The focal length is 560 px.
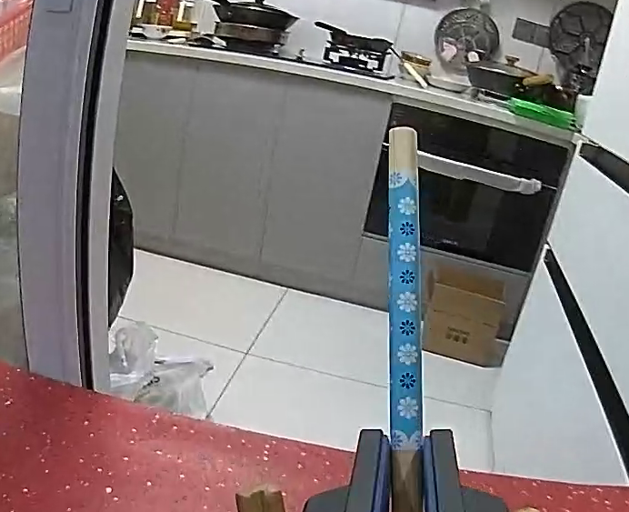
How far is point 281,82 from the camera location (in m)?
1.814

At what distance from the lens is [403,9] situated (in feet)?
6.874

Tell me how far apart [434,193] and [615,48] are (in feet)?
2.784

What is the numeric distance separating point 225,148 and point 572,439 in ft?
4.967

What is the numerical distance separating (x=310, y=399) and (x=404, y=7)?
5.124 feet

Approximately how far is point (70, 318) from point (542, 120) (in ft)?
5.095

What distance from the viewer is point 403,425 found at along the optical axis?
0.379ft

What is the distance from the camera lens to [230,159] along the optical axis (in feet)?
6.398

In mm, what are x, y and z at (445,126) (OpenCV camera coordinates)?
(412, -420, 1737)

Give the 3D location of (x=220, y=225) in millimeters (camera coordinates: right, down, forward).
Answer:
(-348, -115, 2046)

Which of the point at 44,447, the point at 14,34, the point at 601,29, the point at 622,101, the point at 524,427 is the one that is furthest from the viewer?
the point at 601,29

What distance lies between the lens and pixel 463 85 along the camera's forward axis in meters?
2.033

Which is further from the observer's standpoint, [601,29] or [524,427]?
[601,29]

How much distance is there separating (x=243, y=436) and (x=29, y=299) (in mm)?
240

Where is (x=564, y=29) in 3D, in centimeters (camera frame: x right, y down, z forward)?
(95.7, -93.2, 195.5)

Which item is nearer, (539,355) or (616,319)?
(616,319)

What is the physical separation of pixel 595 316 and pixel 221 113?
1.451 m

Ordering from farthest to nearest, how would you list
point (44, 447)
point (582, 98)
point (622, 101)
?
point (582, 98) > point (622, 101) > point (44, 447)

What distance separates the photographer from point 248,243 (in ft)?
6.699

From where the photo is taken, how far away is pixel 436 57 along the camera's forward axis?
2.117 metres

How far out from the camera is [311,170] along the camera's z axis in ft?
6.209

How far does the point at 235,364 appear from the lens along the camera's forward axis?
5.148 feet
